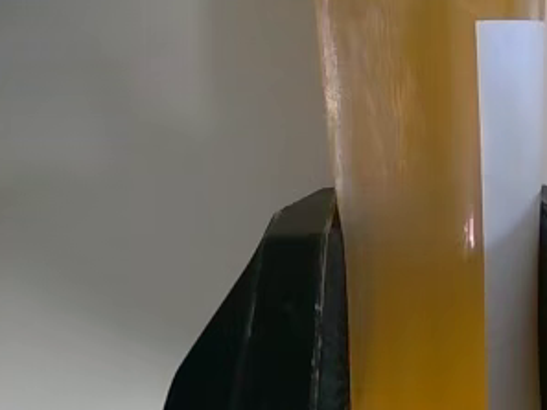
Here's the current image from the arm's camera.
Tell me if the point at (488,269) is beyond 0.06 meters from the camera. Yes
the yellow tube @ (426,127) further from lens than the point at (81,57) No
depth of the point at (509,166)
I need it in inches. 3.0 inches from the camera.
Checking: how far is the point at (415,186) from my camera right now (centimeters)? The point at (415,186) sits about 7.7 centimeters away.
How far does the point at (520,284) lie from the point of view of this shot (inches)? Estimated at 3.1 inches.
